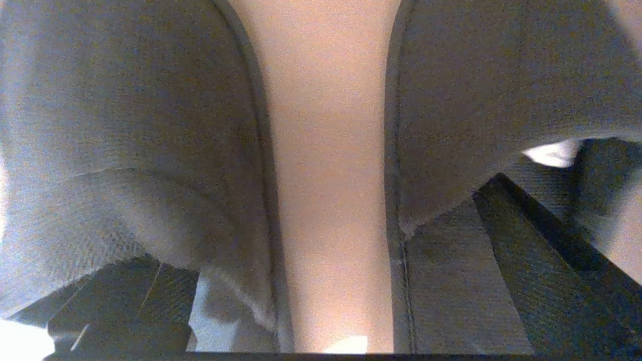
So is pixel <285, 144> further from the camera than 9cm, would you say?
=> Yes.
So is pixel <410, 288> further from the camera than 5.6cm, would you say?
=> Yes.
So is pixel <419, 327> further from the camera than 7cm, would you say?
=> Yes.
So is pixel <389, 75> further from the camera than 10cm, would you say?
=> Yes.
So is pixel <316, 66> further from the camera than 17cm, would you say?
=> No.
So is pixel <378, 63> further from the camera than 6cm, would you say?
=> Yes.
